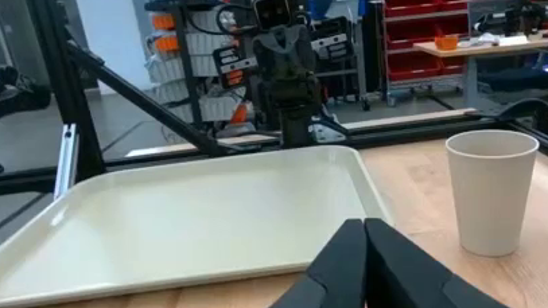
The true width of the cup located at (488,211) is 2.4 in.
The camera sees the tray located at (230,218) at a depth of 21.1 in.
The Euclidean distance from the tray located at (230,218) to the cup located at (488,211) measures 11.8 in.
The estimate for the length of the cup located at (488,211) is 4.8 in.
